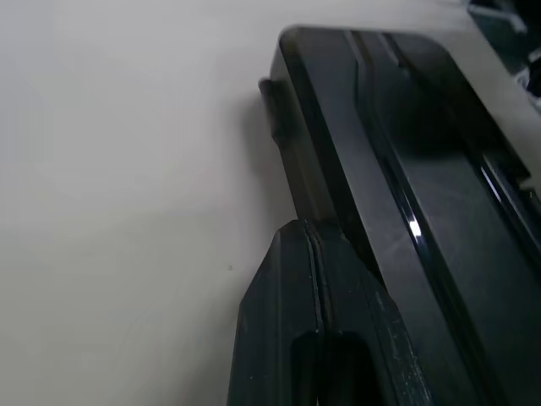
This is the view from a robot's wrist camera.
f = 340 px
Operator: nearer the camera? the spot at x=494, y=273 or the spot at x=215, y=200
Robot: Closer: the spot at x=494, y=273
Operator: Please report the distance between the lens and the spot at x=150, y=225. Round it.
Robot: The depth is 10 centimetres.
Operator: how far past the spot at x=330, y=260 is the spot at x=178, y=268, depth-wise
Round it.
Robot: The spot at x=178, y=268 is farther by 3 centimetres.
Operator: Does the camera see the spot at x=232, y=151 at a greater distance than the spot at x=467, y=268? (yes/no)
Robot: yes
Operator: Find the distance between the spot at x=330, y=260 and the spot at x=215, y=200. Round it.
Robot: It's about 5 centimetres.
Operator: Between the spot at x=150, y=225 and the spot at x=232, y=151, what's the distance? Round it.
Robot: Roughly 4 centimetres.
